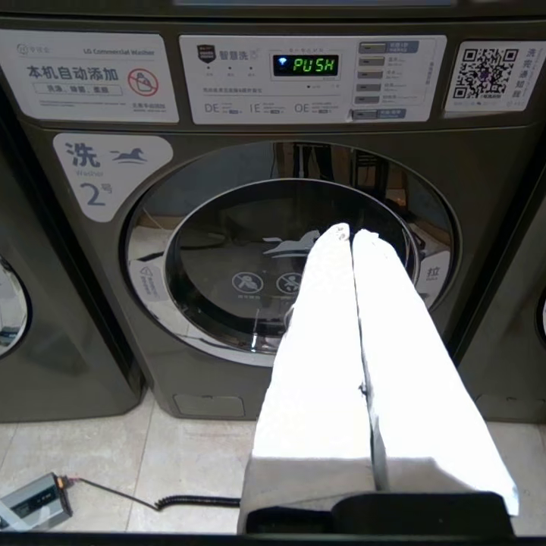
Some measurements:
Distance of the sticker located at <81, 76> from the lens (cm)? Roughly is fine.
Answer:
54 cm
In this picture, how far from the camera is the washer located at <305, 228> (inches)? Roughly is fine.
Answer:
30 in
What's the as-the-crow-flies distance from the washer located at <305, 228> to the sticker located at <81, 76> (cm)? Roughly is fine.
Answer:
36 cm
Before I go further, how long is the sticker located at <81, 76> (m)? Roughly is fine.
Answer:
0.18 m
